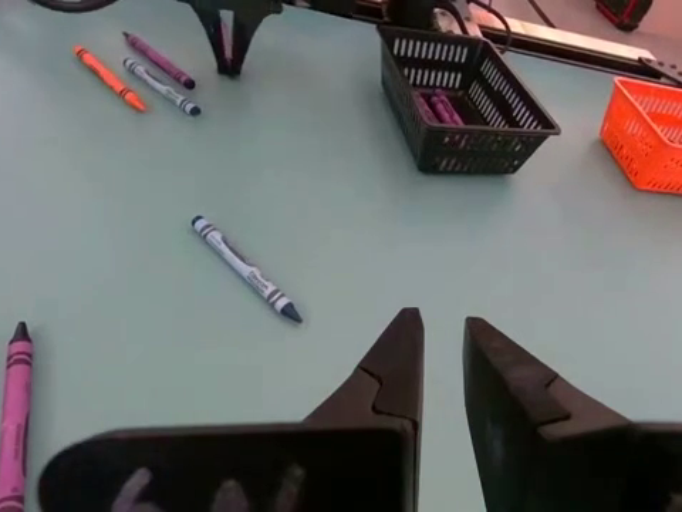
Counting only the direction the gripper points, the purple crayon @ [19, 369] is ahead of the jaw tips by 0.06 m.
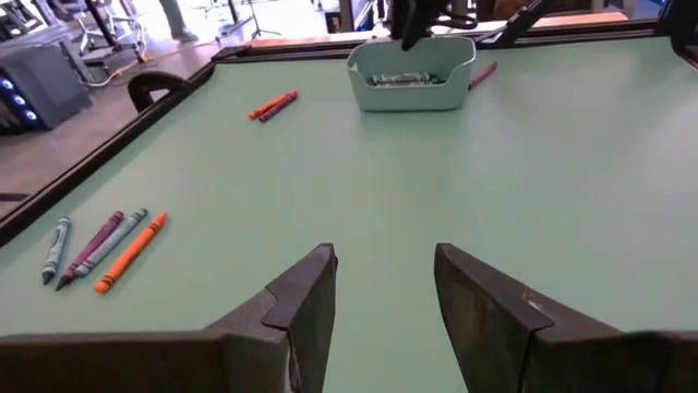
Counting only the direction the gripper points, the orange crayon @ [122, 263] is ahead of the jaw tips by 0.15 m.
